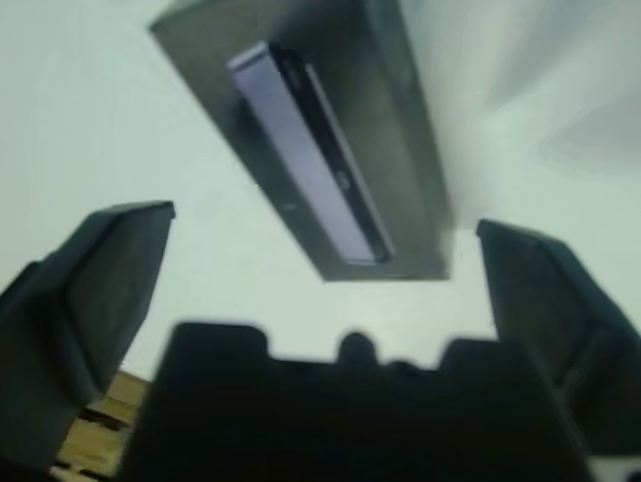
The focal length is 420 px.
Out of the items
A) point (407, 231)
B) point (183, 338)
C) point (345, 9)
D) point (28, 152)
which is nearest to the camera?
point (183, 338)

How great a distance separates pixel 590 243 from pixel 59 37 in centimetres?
21.8

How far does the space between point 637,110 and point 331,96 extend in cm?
9.1

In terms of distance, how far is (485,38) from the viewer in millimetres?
116

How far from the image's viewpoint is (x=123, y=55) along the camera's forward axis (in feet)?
0.500

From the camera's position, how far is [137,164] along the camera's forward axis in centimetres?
19.9

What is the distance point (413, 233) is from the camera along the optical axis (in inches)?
5.61

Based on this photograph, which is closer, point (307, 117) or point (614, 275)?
point (307, 117)

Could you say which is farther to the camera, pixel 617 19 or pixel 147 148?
pixel 147 148

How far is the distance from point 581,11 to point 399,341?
22.3cm

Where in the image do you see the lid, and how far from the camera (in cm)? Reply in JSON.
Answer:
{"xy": [321, 83], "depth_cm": 10.7}

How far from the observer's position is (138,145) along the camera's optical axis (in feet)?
0.618

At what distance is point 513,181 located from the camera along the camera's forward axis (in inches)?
6.03

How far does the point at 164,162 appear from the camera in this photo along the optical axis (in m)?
0.194

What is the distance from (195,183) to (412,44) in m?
0.120

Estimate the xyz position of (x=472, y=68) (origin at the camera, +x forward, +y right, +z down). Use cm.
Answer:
(12.4, 4.5, -5.1)

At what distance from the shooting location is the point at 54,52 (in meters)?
0.159

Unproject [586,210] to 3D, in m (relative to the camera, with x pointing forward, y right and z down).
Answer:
(0.155, 0.100, -0.011)
